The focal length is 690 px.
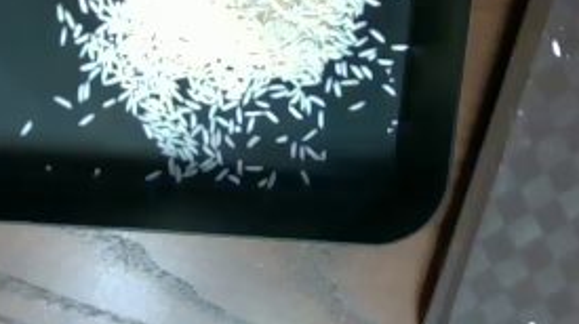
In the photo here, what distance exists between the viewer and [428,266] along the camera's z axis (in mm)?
283

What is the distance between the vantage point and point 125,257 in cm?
27.3

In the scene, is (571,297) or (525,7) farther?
(571,297)

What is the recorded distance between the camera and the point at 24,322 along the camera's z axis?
0.900 ft

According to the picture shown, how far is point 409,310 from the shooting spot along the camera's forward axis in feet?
0.939

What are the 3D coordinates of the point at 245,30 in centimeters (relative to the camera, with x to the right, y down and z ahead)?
(-1.6, -4.9, 25.7)

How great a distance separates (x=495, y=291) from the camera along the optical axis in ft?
0.930

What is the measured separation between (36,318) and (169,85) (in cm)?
10.8

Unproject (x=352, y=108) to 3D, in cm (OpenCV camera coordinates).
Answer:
(2.5, -2.1, 26.6)

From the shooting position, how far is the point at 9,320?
27.4 cm

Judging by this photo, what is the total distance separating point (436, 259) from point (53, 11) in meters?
0.178

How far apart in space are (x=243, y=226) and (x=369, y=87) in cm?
7.4

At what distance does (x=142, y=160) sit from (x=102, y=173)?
1.6cm

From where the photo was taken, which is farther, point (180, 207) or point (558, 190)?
point (558, 190)

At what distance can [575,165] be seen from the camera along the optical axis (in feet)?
0.910

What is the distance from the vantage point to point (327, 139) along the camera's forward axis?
0.268 meters

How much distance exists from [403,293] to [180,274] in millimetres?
92

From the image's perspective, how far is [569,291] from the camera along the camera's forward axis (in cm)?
28.7

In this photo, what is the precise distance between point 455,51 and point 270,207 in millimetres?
89

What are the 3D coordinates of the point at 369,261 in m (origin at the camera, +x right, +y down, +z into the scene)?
(0.033, 0.041, 0.281)
